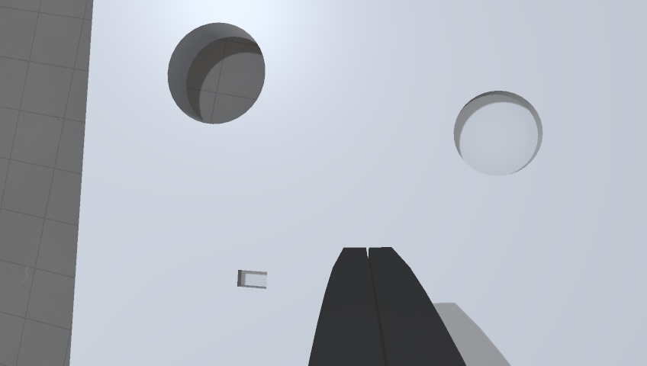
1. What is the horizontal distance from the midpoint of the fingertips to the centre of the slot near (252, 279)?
41 mm
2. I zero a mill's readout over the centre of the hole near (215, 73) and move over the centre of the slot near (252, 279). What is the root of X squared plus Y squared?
68 mm
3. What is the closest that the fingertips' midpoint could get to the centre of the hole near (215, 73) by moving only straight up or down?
77 mm
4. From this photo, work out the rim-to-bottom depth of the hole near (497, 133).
6 mm
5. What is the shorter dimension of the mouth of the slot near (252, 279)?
5 mm
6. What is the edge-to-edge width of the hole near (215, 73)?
34 mm
